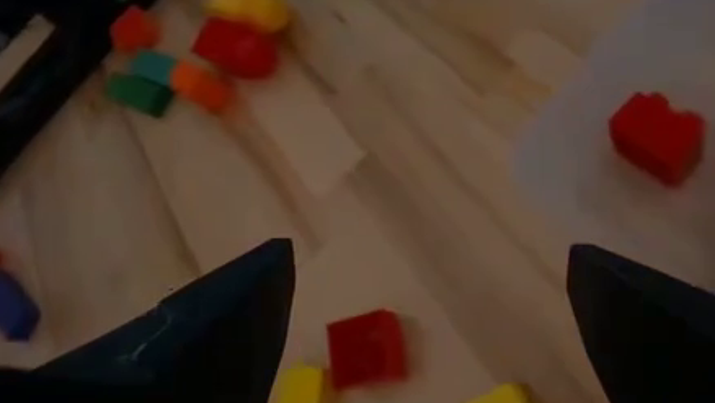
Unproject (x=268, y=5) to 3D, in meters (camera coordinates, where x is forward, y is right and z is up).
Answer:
(0.376, -0.064, 0.140)

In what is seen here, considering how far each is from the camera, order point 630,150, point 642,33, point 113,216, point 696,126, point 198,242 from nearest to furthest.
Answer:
point 696,126 < point 630,150 < point 642,33 < point 198,242 < point 113,216

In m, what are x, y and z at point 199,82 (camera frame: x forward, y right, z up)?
(0.379, -0.112, 0.085)

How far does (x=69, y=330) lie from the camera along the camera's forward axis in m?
0.409

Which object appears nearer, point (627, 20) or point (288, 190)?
point (627, 20)

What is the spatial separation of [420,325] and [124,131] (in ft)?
1.044

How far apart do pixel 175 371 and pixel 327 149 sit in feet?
0.911

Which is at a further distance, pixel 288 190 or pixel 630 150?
pixel 288 190

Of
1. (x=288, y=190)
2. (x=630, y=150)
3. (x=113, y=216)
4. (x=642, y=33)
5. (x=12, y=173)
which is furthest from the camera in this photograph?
(x=12, y=173)

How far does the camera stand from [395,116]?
31.6 centimetres

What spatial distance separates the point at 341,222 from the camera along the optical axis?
313 millimetres

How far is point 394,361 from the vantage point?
25.3 centimetres

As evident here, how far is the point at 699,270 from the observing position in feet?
0.696

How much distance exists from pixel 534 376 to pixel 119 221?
32.7cm

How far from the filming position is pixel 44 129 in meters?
0.525

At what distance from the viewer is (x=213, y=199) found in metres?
0.374

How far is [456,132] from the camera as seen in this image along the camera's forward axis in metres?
0.291

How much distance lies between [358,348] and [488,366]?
0.061m

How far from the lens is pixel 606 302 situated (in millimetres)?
90

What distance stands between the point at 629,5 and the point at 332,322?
230mm

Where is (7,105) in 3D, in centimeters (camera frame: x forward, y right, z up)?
(52.5, -33.9, 9.4)

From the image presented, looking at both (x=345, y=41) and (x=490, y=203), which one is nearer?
(x=490, y=203)

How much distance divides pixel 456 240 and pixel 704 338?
20.6 cm
